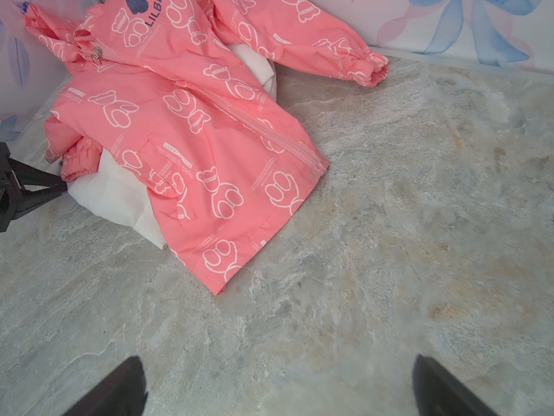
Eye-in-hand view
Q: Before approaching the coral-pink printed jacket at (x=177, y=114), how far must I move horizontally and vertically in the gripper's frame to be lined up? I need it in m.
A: left 0.119 meters; up 0.031 meters
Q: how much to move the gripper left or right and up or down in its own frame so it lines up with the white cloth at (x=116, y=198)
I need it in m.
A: left 0.207 meters; down 0.065 meters
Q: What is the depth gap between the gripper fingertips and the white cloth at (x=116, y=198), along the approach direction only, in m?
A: approx. 0.276 meters
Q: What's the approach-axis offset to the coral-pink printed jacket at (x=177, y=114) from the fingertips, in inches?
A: approx. 11.6 inches
